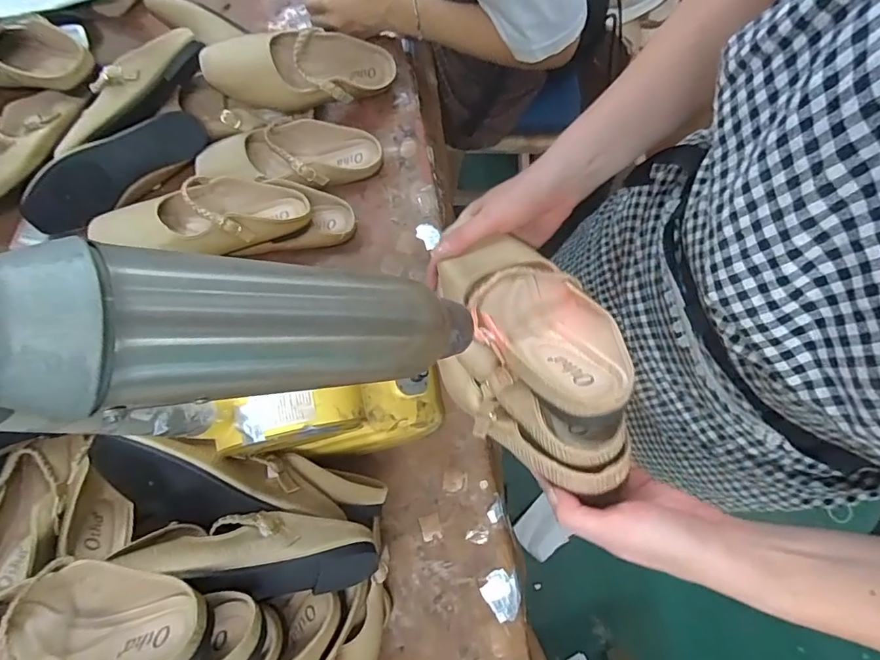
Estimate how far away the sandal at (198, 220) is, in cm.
55.4
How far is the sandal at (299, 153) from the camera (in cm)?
62.1
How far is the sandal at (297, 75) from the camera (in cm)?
59.7
